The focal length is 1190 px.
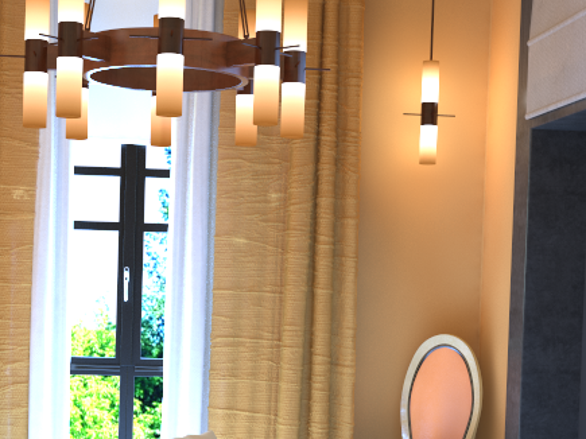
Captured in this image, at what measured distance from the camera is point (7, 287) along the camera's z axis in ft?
19.8

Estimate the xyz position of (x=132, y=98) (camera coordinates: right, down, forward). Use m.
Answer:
(-0.88, -0.66, 6.55)

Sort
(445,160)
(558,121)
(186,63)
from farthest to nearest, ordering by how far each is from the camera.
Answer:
(445,160) > (558,121) > (186,63)

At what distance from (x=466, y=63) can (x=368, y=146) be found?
27.4 inches

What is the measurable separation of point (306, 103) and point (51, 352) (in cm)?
185

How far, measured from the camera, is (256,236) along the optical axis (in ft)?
20.5

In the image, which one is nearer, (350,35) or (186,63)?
(186,63)

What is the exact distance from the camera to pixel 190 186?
6.22 metres

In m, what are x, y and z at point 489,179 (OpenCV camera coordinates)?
(1.05, -0.21, 6.51)

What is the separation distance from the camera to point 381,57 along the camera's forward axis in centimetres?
653

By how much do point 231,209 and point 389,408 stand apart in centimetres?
139

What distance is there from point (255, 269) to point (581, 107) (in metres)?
1.92

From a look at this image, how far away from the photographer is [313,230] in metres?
6.30

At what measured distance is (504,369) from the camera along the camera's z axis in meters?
6.10

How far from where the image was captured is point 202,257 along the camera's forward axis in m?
6.19

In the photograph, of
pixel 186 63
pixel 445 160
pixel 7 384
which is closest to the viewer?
pixel 186 63

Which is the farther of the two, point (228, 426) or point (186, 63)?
point (228, 426)

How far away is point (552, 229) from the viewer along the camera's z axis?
227 inches

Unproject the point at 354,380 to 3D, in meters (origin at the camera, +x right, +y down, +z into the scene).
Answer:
(0.32, 0.84, 6.24)

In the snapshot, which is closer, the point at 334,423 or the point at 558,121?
the point at 558,121

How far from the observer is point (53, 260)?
20.2 ft

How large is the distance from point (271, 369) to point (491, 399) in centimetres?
116

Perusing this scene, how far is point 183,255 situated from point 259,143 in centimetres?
70
